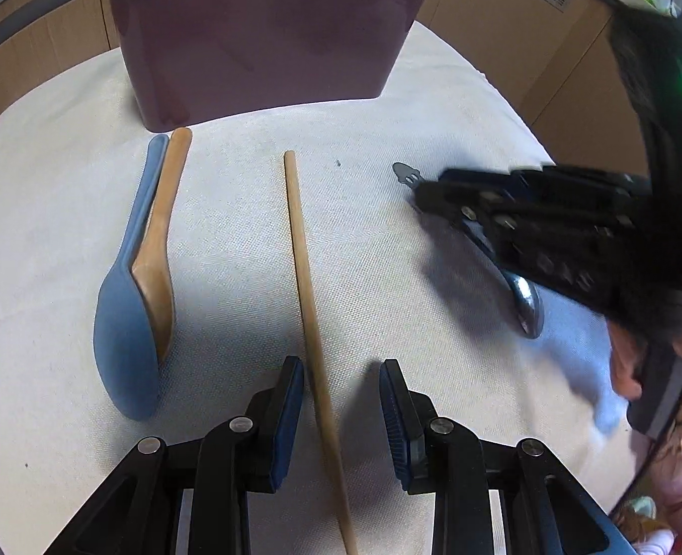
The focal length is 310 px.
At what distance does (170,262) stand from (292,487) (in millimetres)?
112

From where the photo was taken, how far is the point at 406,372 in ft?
0.429

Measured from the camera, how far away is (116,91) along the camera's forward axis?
0.164 m

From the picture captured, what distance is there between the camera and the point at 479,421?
0.127 m

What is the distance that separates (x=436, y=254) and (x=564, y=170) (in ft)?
0.301

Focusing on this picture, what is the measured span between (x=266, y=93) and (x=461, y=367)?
191 millimetres

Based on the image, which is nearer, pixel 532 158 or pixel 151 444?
pixel 151 444

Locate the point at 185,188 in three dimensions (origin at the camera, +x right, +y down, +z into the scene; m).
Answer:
(-0.082, -0.047, 0.144)

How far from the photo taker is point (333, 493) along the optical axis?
0.104 metres

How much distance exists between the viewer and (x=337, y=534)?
9.7 cm

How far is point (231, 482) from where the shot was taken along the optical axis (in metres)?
0.055

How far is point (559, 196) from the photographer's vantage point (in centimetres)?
12.7

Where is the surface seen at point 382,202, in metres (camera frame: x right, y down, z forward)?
(0.023, -0.041, 0.164)

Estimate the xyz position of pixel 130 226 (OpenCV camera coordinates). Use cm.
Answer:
(-10.2, -2.5, 12.3)

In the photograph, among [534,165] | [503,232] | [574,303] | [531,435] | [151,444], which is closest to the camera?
[151,444]

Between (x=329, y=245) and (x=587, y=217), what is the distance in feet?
0.374

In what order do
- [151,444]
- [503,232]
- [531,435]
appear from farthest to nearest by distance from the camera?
[531,435] > [503,232] > [151,444]

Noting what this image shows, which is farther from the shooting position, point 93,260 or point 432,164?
point 432,164

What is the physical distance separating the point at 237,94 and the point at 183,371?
0.156 meters

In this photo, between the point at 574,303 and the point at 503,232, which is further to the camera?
the point at 574,303

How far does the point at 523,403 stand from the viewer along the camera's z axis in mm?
134

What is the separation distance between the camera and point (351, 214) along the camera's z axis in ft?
0.513

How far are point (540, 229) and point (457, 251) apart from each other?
70mm
